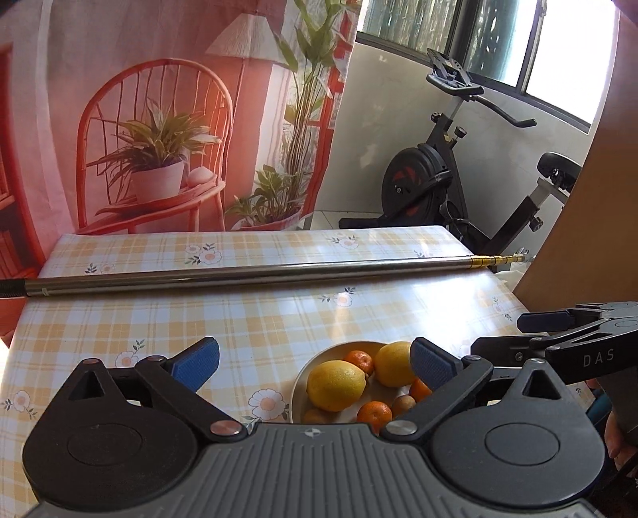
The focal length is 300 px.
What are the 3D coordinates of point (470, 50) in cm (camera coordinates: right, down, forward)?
(93.4, -131.5, 122.2)

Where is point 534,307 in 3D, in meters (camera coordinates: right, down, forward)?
(0.498, 0.081, 0.534)

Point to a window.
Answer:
(518, 52)

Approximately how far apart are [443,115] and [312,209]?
2.421 feet

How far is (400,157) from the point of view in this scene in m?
1.42

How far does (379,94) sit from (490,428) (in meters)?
1.61

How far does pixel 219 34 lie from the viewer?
0.48 meters

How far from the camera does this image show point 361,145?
1492mm

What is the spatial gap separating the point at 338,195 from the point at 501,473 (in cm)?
167.4

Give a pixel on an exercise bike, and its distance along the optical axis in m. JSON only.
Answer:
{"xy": [439, 175], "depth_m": 1.158}

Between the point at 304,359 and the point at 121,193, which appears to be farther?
the point at 121,193

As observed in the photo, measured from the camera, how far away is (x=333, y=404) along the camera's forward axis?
10.90 inches

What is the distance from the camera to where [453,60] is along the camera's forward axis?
1.05 metres

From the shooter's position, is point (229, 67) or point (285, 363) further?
point (229, 67)

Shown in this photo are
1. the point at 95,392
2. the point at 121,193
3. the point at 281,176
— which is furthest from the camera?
the point at 281,176

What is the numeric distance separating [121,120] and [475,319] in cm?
77.1

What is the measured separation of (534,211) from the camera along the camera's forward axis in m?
0.78

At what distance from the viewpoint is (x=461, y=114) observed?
1.25 m

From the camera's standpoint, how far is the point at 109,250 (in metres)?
0.44
